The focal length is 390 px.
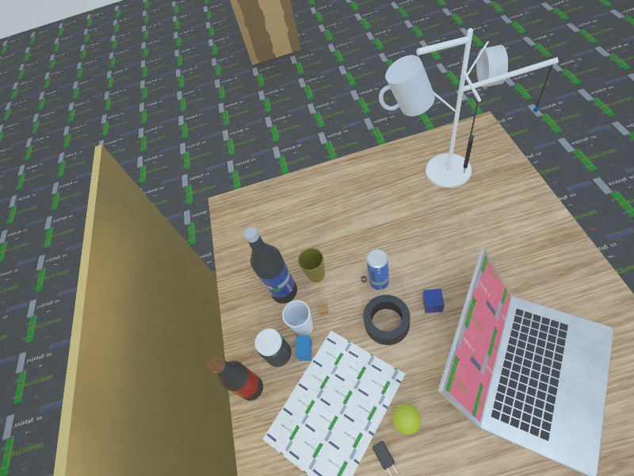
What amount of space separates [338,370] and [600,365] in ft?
1.883

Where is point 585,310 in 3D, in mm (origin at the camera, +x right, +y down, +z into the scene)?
(637, 172, 920)

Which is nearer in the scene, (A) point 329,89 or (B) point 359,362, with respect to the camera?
(B) point 359,362

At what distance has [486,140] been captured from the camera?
49.18 inches

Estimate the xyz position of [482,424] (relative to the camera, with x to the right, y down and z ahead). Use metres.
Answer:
(0.351, 0.395, 0.824)

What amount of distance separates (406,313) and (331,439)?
1.092 ft

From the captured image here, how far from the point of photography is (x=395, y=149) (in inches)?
51.12

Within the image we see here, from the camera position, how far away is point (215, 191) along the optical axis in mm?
2384

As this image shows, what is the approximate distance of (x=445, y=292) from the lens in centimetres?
100.4

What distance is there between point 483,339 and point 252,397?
0.544m

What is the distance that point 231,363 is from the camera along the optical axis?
82.4 cm

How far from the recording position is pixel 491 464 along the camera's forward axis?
79.3cm

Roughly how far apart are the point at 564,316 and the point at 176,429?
1.006m

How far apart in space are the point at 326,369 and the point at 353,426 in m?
0.141

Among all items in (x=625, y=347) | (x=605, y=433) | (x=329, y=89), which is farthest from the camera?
(x=329, y=89)

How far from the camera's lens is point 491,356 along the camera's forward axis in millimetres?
864

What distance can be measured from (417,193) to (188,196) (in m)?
1.647

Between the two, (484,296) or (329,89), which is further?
(329,89)

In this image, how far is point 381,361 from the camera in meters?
0.940

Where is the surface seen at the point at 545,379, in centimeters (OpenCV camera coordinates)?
(49.9, 30.9, 84.6)

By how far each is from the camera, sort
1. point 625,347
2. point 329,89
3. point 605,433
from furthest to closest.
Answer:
point 329,89 > point 625,347 > point 605,433

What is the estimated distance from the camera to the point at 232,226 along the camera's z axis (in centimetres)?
124.4
